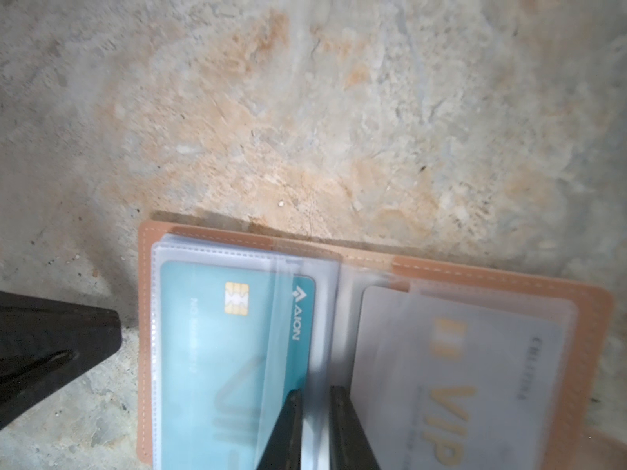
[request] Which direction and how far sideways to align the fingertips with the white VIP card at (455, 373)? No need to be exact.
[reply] 5 centimeters right
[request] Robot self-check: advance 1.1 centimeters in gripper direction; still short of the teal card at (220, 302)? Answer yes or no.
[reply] yes
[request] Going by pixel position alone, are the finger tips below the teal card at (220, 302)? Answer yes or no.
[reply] yes
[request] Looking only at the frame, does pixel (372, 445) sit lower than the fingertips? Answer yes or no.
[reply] yes
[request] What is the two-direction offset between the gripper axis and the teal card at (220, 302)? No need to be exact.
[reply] 4 centimeters left; 2 centimeters up
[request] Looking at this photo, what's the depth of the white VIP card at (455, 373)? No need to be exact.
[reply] 9 centimeters
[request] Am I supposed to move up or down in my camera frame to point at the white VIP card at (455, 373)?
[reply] up
